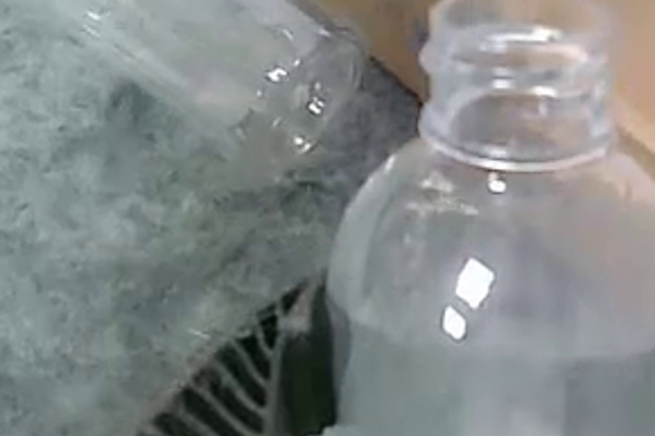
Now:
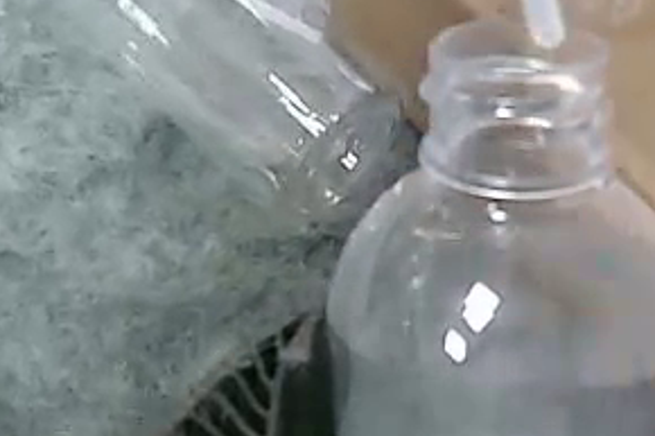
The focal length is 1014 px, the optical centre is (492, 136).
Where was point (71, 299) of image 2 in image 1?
[56, 268]
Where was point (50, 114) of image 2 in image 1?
[18, 89]
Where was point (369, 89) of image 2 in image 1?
[326, 33]
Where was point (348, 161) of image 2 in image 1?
[316, 106]
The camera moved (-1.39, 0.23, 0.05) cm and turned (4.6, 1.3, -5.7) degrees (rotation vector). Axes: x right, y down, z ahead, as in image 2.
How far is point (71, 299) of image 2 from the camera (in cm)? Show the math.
Same point in image 1: (56, 268)
Lens distortion: small
Corrected for the turn = (56, 268) rotated by (-4.6, -1.3, 5.7) degrees = (8, 307)
Disparity in x = 8 − 71 = -63 px
Pixels from centre = 8 − 492 = -484 px
Depth = (focal length × move right − pixels from centre × move ahead) ÷ disparity = (1014 × (-1.39) − (-484) × 0.05) ÷ (-63) = (-1409.46 − (-24.2)) ÷ (-63) = -1385.26 ÷ (-63) = 22.0 cm
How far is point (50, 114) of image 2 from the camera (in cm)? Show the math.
Same point in image 1: (18, 89)
Lens distortion: small
Corrected for the turn = (18, 89) rotated by (-4.6, -1.3, 5.7) degrees = (-6, 122)
Disparity in x = -6 − 50 = -56 px
Pixels from centre = -6 − 492 = -498 px
Depth = (focal length × move right − pixels from centre × move ahead) ÷ disparity = (1014 × (-1.39) − (-498) × 0.05) ÷ (-56) = (-1409.46 − (-24.9)) ÷ (-56) = -1384.56 ÷ (-56) = 24.7 cm
